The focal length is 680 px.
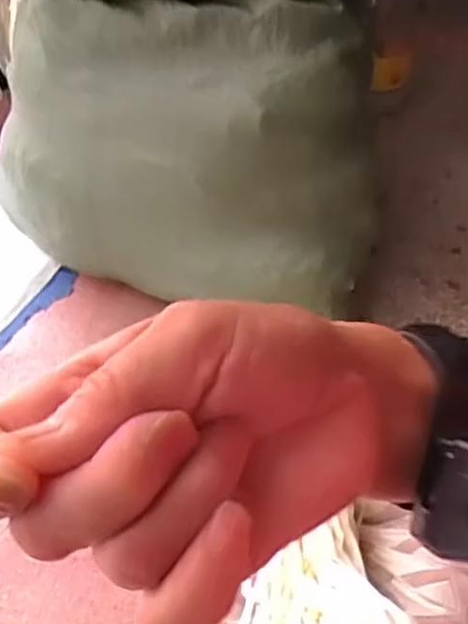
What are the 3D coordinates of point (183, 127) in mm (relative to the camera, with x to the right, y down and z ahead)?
(-80, -295, 1090)

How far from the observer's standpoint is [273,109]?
1.02m

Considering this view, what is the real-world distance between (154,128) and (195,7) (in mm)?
199

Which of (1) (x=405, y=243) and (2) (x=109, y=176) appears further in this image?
(1) (x=405, y=243)

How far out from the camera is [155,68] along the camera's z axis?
105.6cm

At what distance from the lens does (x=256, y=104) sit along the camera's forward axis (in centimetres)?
102.0

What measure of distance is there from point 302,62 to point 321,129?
104mm

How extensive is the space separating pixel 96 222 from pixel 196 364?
3.328ft

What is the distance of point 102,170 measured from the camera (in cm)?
113.9

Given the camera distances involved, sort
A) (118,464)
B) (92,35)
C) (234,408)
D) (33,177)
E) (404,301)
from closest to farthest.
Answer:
(118,464) → (234,408) → (92,35) → (33,177) → (404,301)

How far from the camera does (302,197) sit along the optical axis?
113.1cm

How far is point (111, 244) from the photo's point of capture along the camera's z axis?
1.15m

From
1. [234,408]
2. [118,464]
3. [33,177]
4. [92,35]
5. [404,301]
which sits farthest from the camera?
[404,301]

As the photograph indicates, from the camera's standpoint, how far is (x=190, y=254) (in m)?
1.14

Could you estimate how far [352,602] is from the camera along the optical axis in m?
0.41

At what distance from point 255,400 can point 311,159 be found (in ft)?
3.16

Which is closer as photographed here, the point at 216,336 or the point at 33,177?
the point at 216,336

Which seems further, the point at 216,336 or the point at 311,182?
the point at 311,182

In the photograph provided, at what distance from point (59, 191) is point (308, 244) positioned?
43.3 cm

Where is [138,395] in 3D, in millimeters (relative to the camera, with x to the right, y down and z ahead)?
(-22, 20, 160)

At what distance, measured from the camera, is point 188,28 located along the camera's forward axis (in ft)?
3.29

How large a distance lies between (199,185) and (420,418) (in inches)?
37.48

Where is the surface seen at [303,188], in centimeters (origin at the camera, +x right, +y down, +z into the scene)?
(11.6, -20.5, 111.7)
